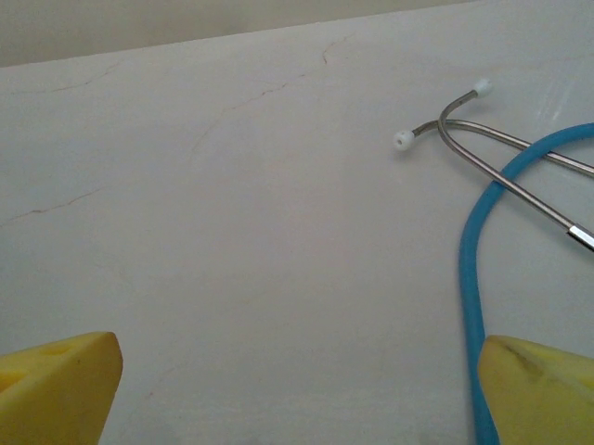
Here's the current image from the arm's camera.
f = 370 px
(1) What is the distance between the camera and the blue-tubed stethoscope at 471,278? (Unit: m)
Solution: 0.168 meters
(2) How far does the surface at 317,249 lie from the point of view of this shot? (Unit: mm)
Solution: 194 millimeters
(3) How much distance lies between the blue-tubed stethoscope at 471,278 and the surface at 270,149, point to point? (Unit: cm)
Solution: 15.0 centimeters
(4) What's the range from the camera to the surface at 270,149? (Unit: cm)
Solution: 25.1 centimeters
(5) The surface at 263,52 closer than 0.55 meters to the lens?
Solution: Yes
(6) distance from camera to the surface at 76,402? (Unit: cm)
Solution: 7.8 centimeters
